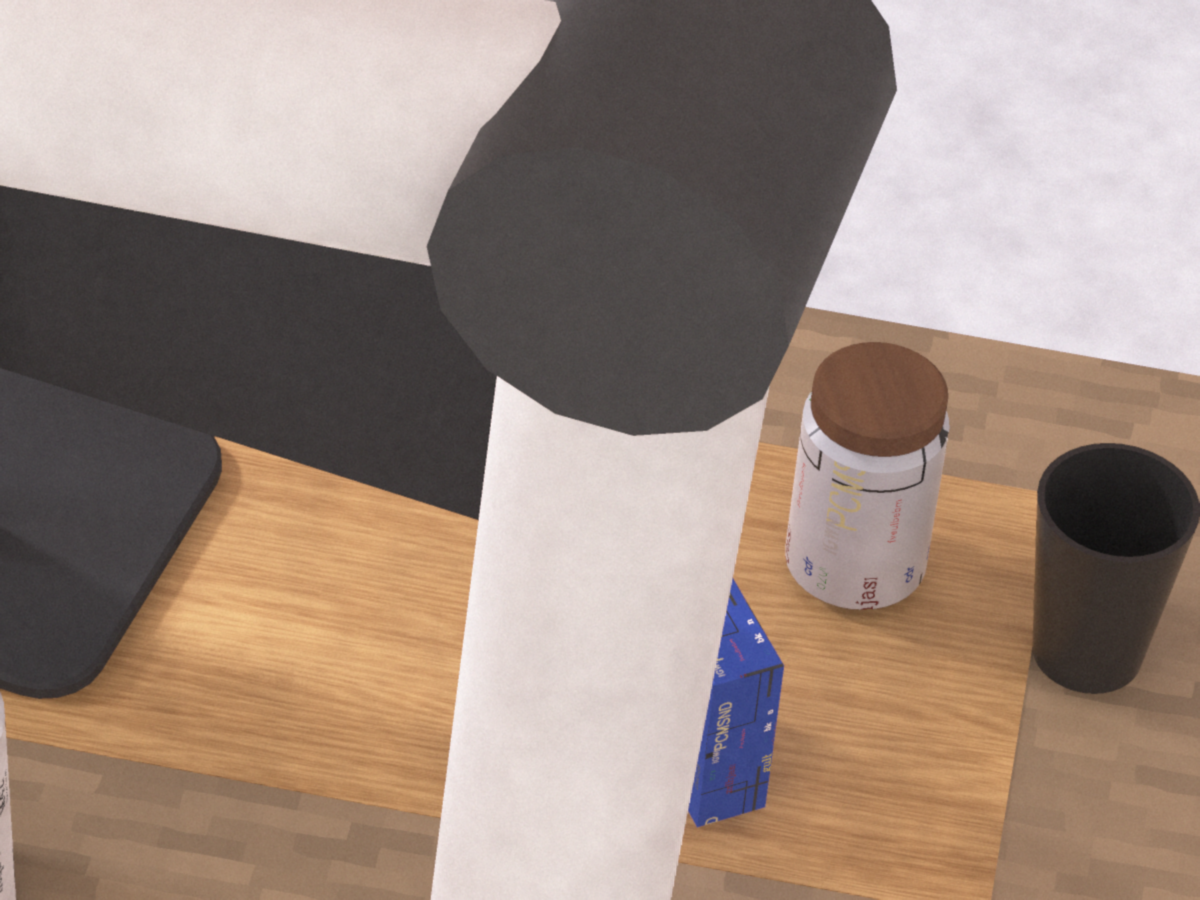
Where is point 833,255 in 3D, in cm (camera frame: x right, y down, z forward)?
(17.4, -14.5, 328.2)

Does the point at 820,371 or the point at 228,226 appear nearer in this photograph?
the point at 228,226

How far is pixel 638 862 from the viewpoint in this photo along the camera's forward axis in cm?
126.7

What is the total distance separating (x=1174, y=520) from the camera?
185.7 cm

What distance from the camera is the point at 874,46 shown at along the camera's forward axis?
1.111 meters

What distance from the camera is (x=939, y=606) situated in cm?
191.7

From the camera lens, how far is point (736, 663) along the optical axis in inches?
69.52

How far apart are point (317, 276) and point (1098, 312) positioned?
1.599 meters

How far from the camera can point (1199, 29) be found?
3487mm

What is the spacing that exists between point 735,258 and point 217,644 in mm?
859

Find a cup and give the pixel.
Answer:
(1106, 561)

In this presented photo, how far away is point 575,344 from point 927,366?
78.5cm

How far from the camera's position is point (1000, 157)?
3368 mm

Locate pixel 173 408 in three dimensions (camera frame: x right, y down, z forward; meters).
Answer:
(-0.176, -0.017, 1.816)

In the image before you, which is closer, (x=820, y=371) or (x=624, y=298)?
(x=624, y=298)

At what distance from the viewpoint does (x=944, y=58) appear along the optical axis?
3.445 meters

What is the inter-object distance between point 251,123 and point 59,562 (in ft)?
2.683

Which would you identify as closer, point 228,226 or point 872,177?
point 228,226
